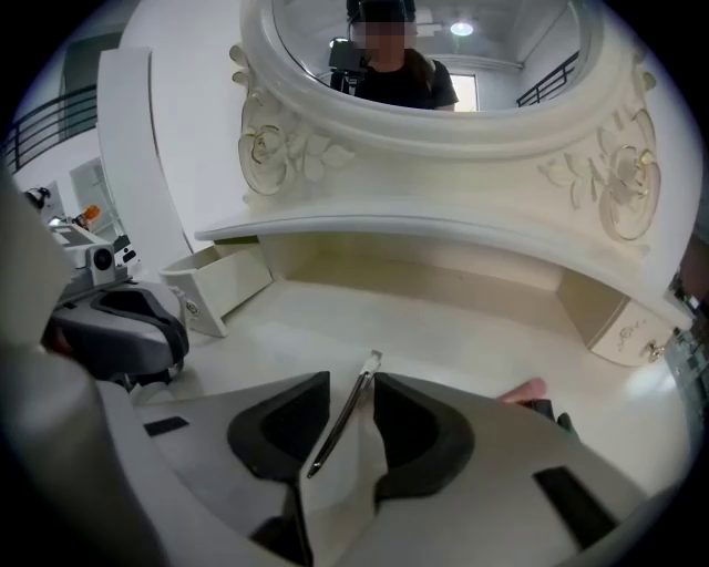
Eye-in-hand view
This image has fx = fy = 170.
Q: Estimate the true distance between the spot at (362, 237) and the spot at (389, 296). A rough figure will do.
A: Roughly 11 centimetres in a straight line.
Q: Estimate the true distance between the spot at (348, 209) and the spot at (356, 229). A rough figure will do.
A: Roughly 3 centimetres in a straight line.
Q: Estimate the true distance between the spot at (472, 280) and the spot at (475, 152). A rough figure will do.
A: Roughly 15 centimetres in a straight line.
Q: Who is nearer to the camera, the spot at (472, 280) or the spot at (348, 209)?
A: Looks like the spot at (348, 209).
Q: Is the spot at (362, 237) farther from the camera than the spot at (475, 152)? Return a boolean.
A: true
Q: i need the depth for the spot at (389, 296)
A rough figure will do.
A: About 18 centimetres from the camera.
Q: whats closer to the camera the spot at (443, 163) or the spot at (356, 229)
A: It looks like the spot at (356, 229) is nearer.
